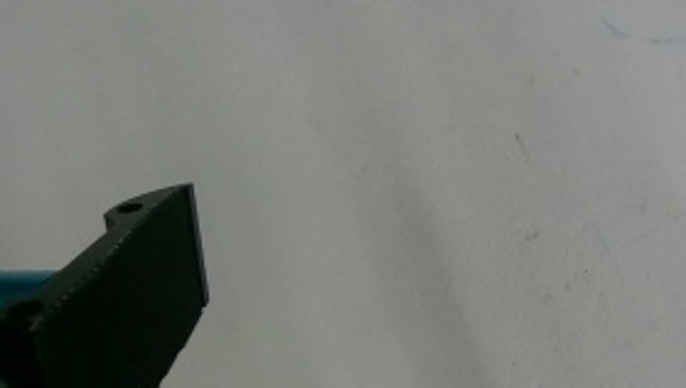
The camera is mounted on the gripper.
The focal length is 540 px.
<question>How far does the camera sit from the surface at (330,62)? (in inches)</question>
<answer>approximately 9.8 in</answer>
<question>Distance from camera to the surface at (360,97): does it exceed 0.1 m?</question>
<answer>yes</answer>
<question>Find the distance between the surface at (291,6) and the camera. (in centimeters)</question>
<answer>approximately 25.3 cm</answer>
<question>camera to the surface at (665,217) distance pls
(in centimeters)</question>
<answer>approximately 22.7 cm</answer>
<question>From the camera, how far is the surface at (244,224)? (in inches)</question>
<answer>approximately 9.6 in</answer>
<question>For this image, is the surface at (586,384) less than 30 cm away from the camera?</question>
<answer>yes</answer>
